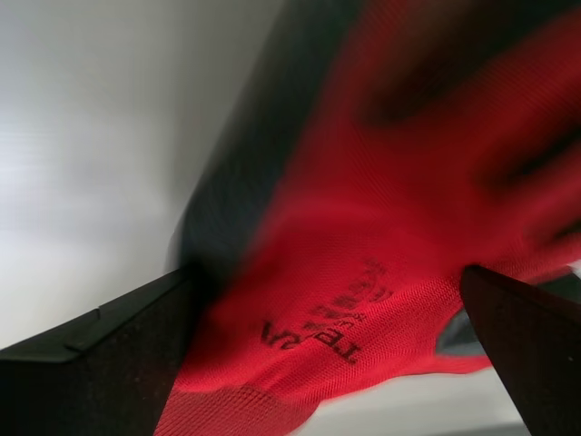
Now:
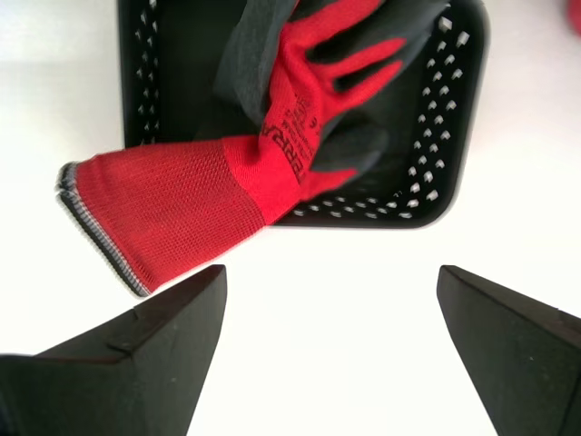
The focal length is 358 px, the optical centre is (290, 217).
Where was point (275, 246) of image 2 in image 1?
out of view
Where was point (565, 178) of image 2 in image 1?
out of view
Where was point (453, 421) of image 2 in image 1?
out of view
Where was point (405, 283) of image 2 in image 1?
out of view
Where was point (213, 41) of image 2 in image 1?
out of view
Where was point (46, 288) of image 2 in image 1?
out of view
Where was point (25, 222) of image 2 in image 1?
out of view
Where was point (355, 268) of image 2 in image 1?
out of view
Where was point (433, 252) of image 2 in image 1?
out of view
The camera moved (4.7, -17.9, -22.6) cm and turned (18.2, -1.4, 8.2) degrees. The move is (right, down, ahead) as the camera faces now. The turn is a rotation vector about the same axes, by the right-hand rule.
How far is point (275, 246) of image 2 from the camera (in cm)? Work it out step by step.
Same point in image 1: out of view, so can't triangulate
Depth ≈ 33.3 cm
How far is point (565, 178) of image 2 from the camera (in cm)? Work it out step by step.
Same point in image 1: out of view, so can't triangulate
Depth ≈ 36.0 cm
